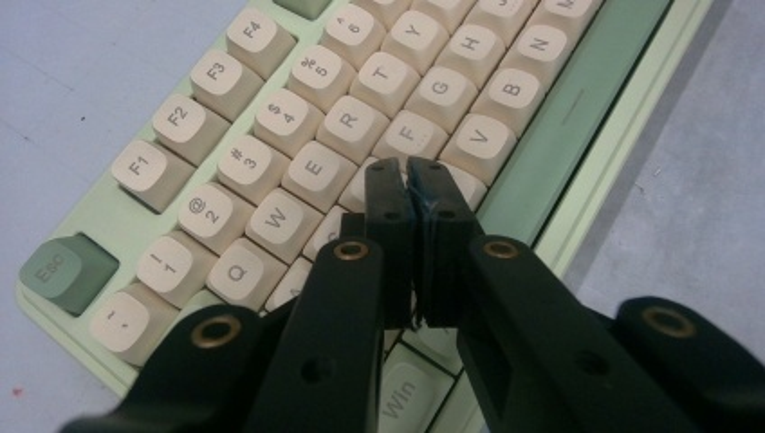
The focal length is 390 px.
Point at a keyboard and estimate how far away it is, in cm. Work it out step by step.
Position in the image: (506, 87)
Edge pixels: (52, 233), (677, 63)
Size in the image = √((677 − 52)² + (233 − 63)²) = 648 px
Actual size ≈ 20.8 cm
Depth = focal length × actual size ÷ size in the image = 390 × 20.8 ÷ 648 = 12.5 cm
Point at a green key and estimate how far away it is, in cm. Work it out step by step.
Position in the image: (71, 267)
Edge pixels: (39, 248), (96, 292)
Size in the image = √((96 − 39)² + (292 − 248)²) = 72 px
Actual size ≈ 2.0 cm
Depth = focal length × actual size ÷ size in the image = 390 × 2.0 ÷ 72 = 10.8 cm
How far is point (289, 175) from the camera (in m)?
0.117
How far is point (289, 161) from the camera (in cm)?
12.2
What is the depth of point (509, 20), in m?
0.127
